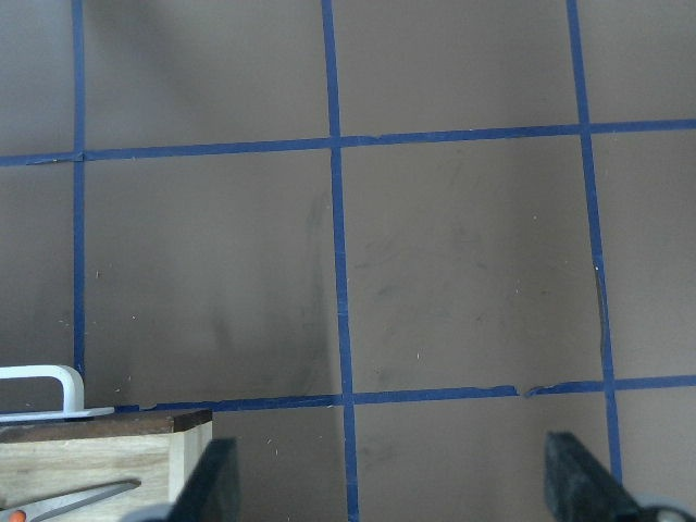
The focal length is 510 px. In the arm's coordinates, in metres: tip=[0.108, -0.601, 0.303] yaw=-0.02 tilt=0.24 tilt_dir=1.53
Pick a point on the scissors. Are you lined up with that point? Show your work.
Scissors: at (54, 506)
Where the gripper would land: (365, 371)
Offset right in the picture: about -0.213 m
Offset up in the picture: about -0.077 m
Picture right, in the arm's axes = (cos(yaw), sin(yaw)) = (cos(-0.02), sin(-0.02)) = (1.000, -0.020)
Picture up, in the arm's axes = (-sin(yaw), cos(yaw)) = (0.020, 1.000)
Move = offset right * picture right + offset up * picture up = -0.213 * (1.000, -0.020) + (-0.077) * (0.020, 1.000) = (-0.215, -0.073) m
Target = tip + move = (0.108, -0.601) + (-0.215, -0.073) = (-0.107, -0.674) m
Distance to move = sqrt((-0.215)^2 + (-0.073)^2) = 0.227 m
Lined up (within 0.02 m)? 0.227 >= 0.02, so no
